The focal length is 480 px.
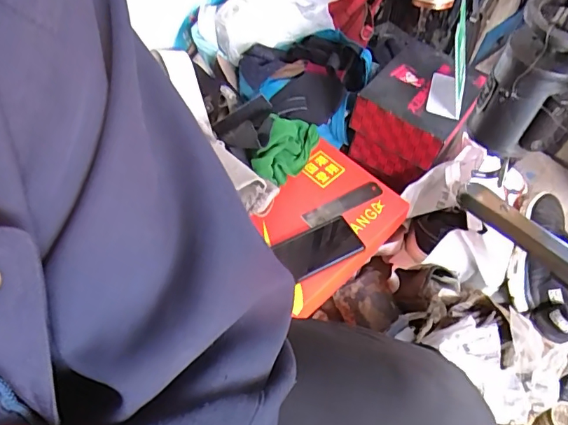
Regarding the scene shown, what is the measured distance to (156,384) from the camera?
20.5 centimetres

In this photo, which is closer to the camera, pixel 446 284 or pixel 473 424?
pixel 473 424

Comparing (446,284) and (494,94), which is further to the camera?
(446,284)

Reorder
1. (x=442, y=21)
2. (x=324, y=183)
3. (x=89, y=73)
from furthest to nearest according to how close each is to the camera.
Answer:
(x=442, y=21)
(x=324, y=183)
(x=89, y=73)

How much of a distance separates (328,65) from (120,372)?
2.487ft

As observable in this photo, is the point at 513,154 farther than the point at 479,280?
No

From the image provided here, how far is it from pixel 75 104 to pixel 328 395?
24.9 cm

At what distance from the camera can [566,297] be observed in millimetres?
755

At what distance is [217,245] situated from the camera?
0.226 metres

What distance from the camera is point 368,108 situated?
0.808 m

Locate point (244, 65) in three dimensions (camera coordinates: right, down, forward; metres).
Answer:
(-0.069, -0.259, 0.837)

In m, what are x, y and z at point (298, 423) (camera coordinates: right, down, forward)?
(0.010, 0.144, 0.325)

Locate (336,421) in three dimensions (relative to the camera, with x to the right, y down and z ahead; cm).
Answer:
(3.5, 14.0, 32.0)

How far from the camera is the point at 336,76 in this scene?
2.781ft

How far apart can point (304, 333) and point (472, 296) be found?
18.27 inches

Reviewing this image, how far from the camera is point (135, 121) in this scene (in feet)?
0.659

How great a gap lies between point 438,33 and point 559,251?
92.8 centimetres

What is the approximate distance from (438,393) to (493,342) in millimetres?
401

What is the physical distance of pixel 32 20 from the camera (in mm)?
147

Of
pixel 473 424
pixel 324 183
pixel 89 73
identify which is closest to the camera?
pixel 89 73

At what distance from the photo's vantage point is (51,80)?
157mm

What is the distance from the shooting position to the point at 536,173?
101.0 centimetres

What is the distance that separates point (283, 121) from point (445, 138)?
26.4 cm
